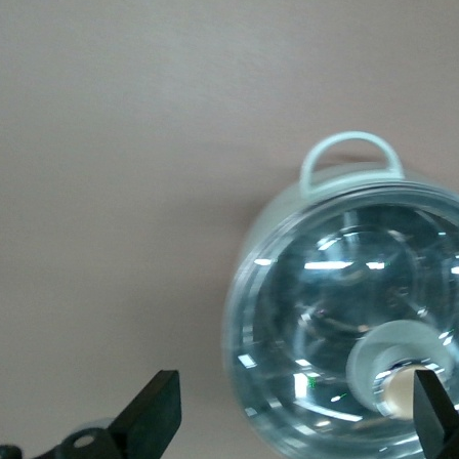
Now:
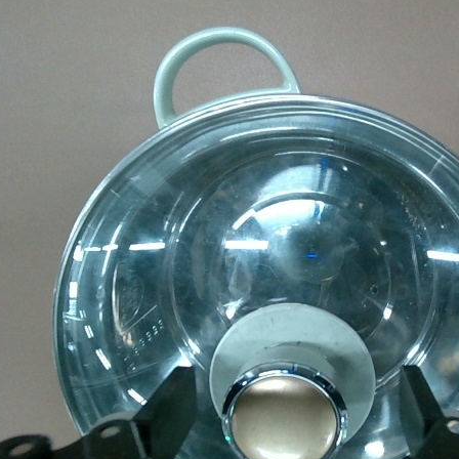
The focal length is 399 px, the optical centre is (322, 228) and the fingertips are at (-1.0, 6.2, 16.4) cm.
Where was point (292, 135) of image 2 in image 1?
[398, 204]
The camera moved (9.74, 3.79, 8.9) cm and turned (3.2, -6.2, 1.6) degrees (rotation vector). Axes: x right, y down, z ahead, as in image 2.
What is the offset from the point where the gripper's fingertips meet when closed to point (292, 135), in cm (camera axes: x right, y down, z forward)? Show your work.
Match in image 1: (398, 204)
Lens distortion: small
Corrected for the turn = (398, 204) rotated by (-3.2, 6.2, -1.6) degrees = (443, 223)
Shift in x = 443 - 292 = 151 px
Pixels from centre = 443 - 322 = 121 px
Depth = (focal length * move right - pixels from centre * move ahead) / shift = (399 * 9.74 - 121 * 8.9) / 151 = (3886.26 - 1076.9) / 151 = 2809.36 / 151 = 18.6 cm
Right of the camera = (x - centre x) * depth / focal length = (292 - 322) * 18.6 / 399 = -1.4 cm
Down from the camera = (y - centre y) * depth / focal length = (135 - 228) * 18.6 / 399 = -4.3 cm
From the fingertips = (right, down, depth) - fingertips = (-1.4, -4.3, 18.6) - (-1.0, 6.2, 16.4) = (-0.4, -10.5, 2.2) cm
Between the fingers? no
